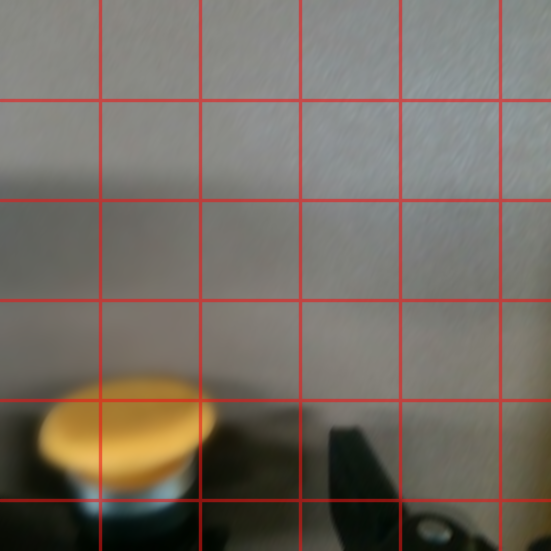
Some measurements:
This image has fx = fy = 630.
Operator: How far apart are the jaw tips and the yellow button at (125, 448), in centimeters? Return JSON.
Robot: {"value_cm": 3.5}
